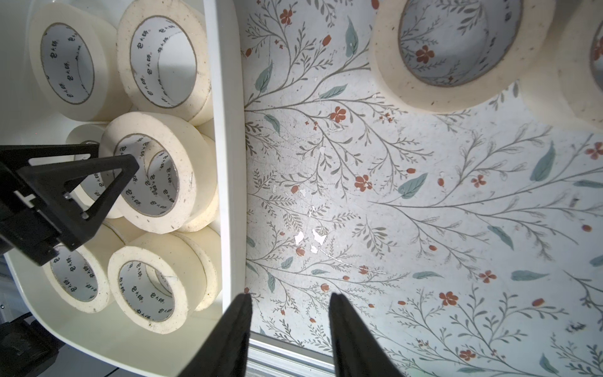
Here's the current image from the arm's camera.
### Is the target, the cream art tape roll at (449,51), left or right of where the fingers are?
right

### Please estimate how far the cream art tape roll at (449,51) lies ahead of the gripper tips along its pointing axis. A rough figure will do.
around 16 centimetres

### How far should the fingers shift up or down, in the wrist frame, to be in line with the cream art tape roll at (449,51)? A rough figure will do.
10 centimetres up

